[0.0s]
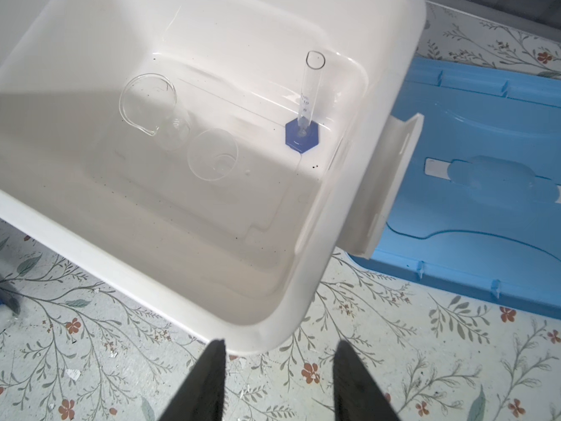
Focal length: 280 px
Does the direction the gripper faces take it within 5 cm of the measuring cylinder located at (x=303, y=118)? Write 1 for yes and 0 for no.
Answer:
1
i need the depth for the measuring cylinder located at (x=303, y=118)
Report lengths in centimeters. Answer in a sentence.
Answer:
The range from the camera to the measuring cylinder located at (x=303, y=118) is 29 cm.
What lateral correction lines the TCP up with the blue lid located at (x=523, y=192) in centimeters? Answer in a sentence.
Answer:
Measured left/right from the fingertips, the blue lid located at (x=523, y=192) sits 27 cm right.
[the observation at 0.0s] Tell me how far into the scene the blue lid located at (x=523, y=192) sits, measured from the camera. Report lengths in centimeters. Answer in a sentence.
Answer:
The distance between the lens and the blue lid located at (x=523, y=192) is 31 cm.
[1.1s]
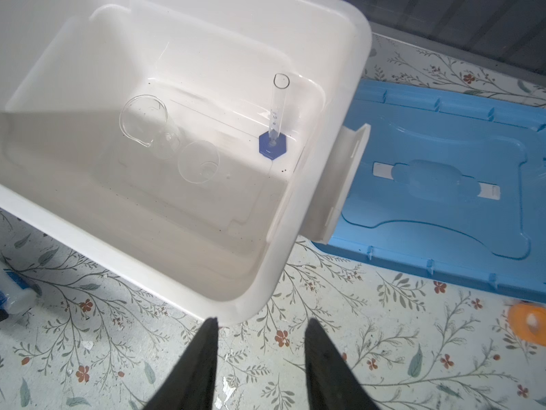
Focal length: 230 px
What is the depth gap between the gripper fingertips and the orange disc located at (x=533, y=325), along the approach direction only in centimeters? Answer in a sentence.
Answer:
The gripper's remaining advance to be level with the orange disc located at (x=533, y=325) is 11 cm.
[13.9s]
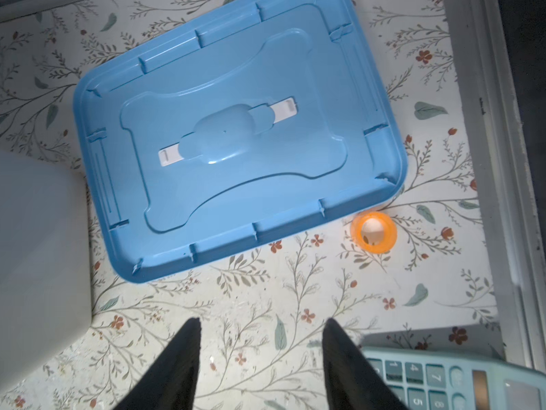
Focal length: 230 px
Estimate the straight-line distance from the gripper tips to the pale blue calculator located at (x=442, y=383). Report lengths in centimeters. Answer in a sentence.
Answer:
Measured at the fingertips, my distance to the pale blue calculator located at (x=442, y=383) is 22 cm.
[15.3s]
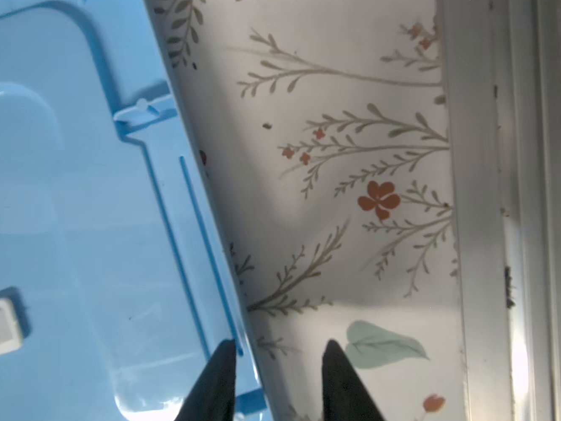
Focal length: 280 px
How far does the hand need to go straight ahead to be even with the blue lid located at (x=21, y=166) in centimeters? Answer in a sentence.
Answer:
In the gripper's forward direction, the gap from the tips to the blue lid located at (x=21, y=166) measures 4 cm.
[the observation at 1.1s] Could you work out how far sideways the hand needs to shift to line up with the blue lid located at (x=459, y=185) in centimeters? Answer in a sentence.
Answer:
The horizontal offset in the image from the tool tip to the blue lid located at (x=459, y=185) is 27 cm right.
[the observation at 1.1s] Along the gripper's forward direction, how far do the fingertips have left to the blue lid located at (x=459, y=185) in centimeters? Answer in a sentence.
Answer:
Depth-wise, along the approach, the blue lid located at (x=459, y=185) lies in front of the fingers by 22 cm.
